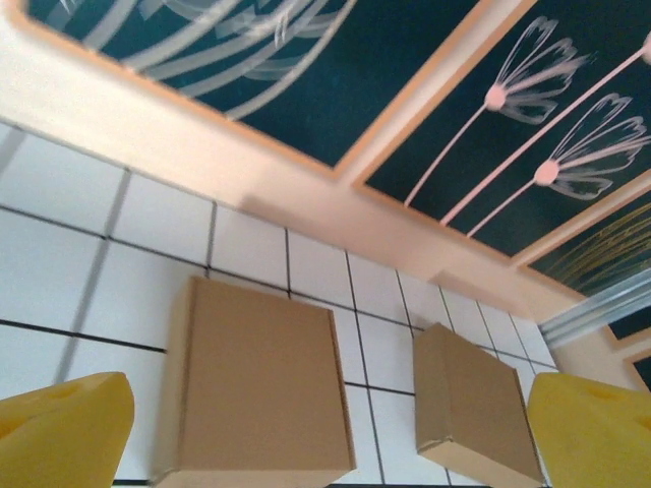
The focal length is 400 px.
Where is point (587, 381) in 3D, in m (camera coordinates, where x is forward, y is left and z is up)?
(0.083, -0.055, -0.028)

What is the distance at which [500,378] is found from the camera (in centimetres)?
53.5

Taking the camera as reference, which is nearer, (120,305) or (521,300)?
(120,305)

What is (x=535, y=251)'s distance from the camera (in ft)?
2.066

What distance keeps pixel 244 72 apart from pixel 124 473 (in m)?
0.339

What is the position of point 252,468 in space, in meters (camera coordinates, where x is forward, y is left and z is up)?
(0.283, 0.050, -0.157)

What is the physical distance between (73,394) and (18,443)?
0.052ft

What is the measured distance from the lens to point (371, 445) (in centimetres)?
41.4

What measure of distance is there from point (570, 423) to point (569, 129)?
1.545ft

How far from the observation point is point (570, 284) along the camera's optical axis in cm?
71.7

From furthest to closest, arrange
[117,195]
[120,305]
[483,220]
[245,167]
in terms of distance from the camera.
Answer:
[483,220], [245,167], [117,195], [120,305]

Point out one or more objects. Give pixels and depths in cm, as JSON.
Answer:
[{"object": "box", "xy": [254, 386], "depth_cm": 32.0}]

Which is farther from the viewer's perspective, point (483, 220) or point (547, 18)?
point (483, 220)

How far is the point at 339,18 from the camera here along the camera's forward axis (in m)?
0.342

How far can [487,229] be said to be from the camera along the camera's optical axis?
577 millimetres

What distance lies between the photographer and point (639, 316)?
71.8cm

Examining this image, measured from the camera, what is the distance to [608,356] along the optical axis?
736 mm

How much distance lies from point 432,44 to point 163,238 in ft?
1.055
